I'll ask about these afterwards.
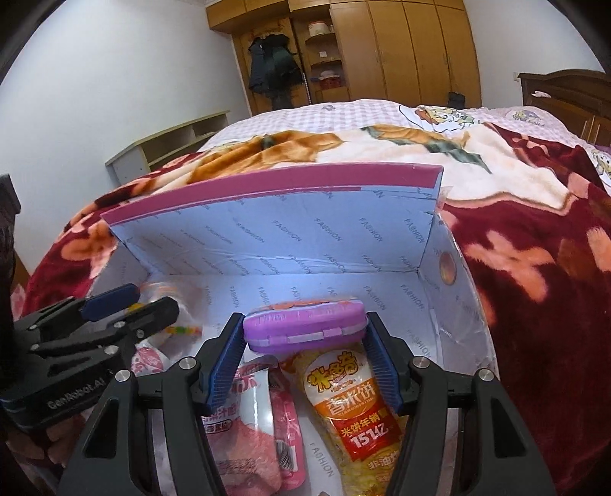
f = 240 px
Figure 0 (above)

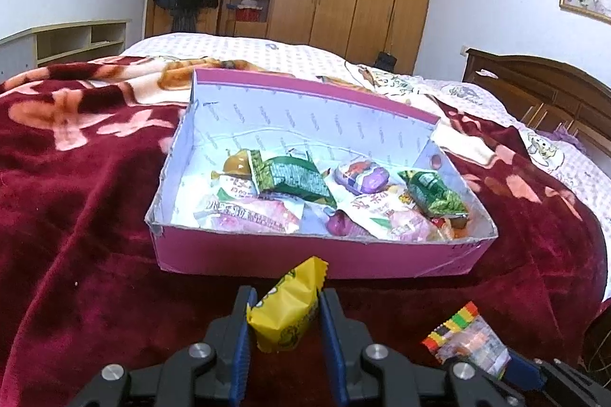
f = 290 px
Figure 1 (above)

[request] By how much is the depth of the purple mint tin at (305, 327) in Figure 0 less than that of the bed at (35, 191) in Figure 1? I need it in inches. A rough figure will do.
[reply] 3
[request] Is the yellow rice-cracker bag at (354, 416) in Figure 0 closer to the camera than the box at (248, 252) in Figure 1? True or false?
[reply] true
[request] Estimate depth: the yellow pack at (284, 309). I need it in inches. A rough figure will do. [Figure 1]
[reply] 4
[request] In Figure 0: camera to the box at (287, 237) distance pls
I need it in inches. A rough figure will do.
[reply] 6
